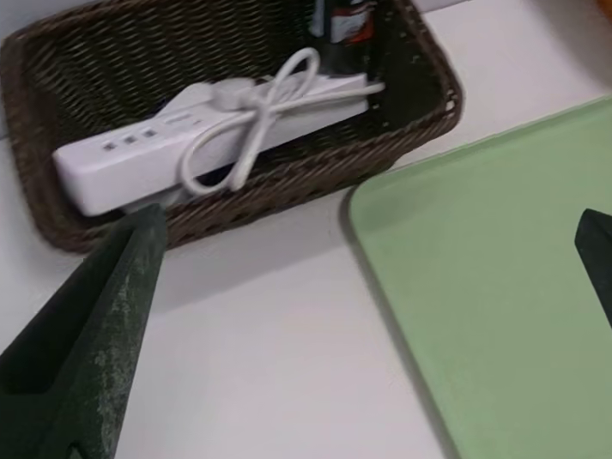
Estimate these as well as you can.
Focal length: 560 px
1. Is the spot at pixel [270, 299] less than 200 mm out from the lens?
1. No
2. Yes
1
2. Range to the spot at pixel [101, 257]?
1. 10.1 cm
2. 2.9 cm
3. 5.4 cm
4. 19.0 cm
1
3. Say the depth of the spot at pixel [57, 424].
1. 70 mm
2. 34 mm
1
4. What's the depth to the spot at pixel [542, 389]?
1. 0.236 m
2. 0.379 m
2
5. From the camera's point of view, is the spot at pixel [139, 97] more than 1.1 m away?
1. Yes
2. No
2
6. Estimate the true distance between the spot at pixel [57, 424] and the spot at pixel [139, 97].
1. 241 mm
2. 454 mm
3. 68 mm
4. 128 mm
2
